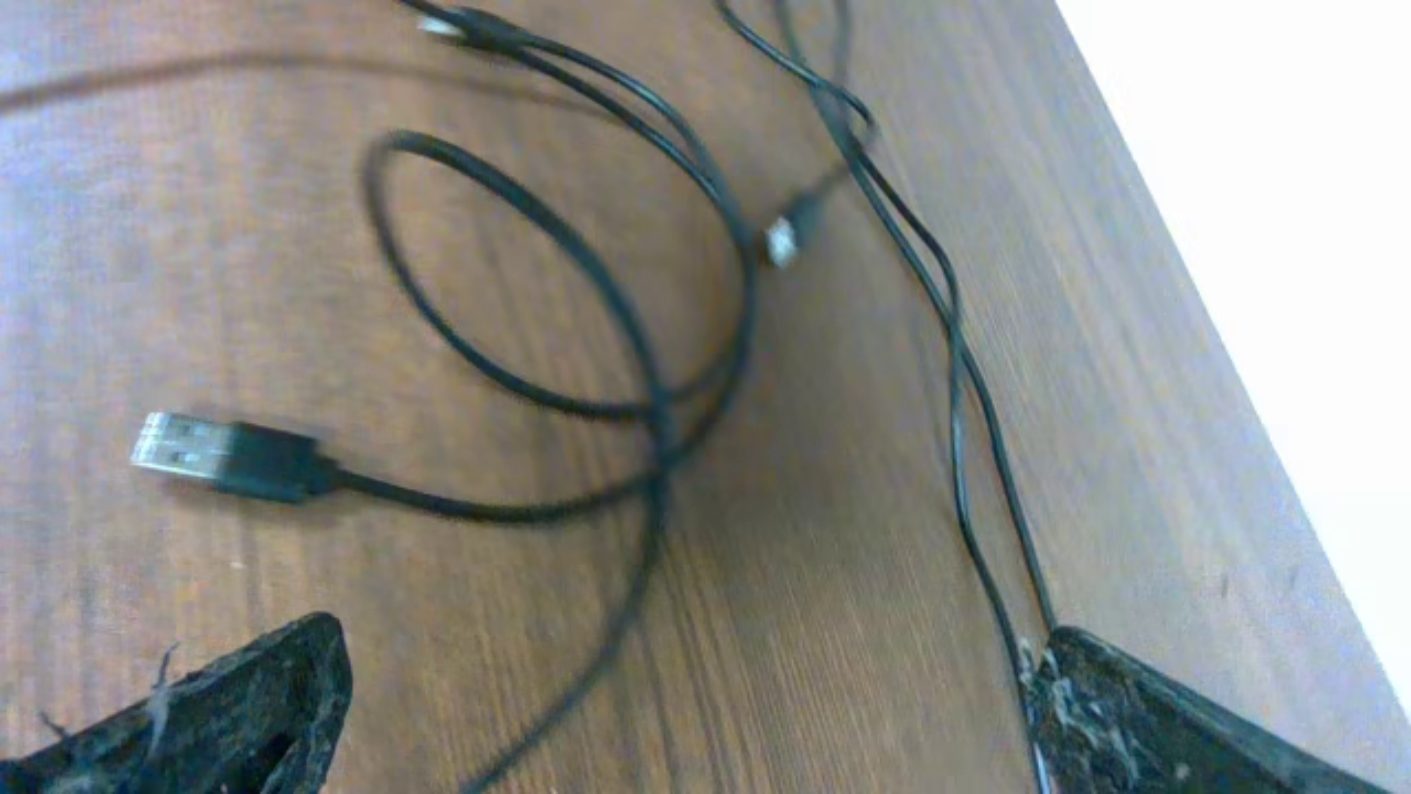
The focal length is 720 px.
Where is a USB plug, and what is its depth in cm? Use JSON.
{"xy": [256, 462], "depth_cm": 14.7}
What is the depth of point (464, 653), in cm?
15.7
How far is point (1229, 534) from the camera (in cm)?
33.4
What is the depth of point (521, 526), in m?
0.17
